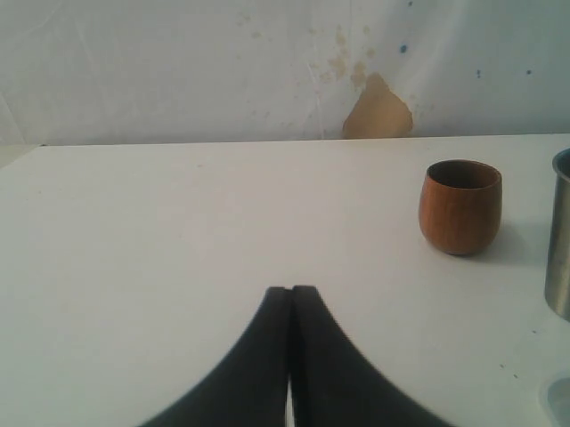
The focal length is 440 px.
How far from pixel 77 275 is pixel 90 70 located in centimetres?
42.0

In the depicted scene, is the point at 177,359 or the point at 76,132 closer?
the point at 177,359

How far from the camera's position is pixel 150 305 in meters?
0.396

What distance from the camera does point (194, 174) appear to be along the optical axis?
0.639 m

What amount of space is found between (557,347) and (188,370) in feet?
0.887

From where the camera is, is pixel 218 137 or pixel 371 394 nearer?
pixel 371 394

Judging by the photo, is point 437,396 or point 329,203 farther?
point 329,203

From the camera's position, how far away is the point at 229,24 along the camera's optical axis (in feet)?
2.184

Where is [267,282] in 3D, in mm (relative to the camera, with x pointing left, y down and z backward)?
(15, 83, -409)

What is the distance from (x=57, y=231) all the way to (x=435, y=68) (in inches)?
21.99

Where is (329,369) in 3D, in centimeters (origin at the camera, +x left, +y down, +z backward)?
(-0.8, 3.0, -7.6)

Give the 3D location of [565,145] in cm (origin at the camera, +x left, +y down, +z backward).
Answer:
(-39.7, -6.8, -62.4)

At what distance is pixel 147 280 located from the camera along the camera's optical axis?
0.428m

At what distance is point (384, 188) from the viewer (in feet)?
1.817

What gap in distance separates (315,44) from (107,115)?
1.249ft

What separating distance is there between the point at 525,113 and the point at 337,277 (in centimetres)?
45.3

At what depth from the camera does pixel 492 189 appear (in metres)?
0.383

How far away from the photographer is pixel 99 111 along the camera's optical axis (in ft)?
2.517

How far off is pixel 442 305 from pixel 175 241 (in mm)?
281

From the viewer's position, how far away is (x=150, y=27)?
68.3 centimetres

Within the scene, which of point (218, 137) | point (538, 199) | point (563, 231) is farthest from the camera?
point (218, 137)

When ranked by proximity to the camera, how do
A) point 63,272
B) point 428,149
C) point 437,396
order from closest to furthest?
point 437,396 < point 63,272 < point 428,149

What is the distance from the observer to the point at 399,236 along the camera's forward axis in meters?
0.458
